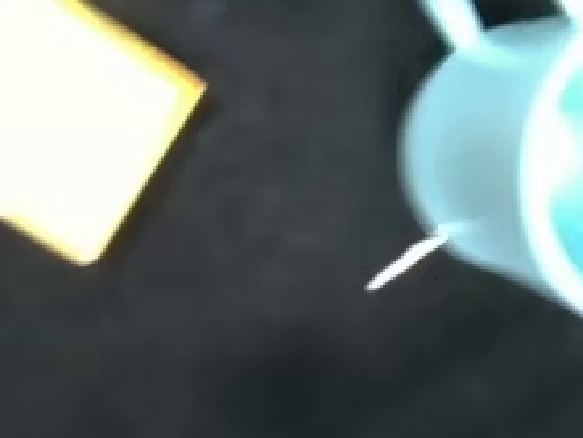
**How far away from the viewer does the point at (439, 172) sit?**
~25.5 centimeters

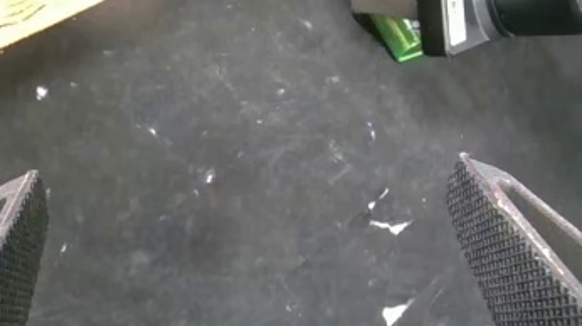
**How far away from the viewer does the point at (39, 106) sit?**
~24.5 centimeters

